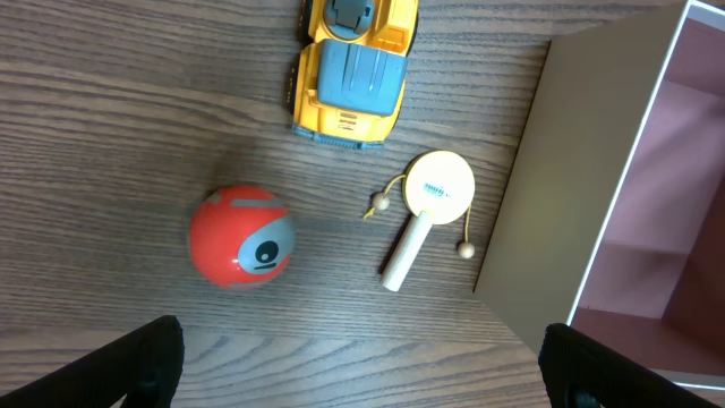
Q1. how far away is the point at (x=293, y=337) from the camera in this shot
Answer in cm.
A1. 26.5cm

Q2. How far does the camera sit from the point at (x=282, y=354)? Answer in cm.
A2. 26.7cm

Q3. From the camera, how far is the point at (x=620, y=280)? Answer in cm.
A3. 30.1cm

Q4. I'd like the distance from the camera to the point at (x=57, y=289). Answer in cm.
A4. 22.8cm

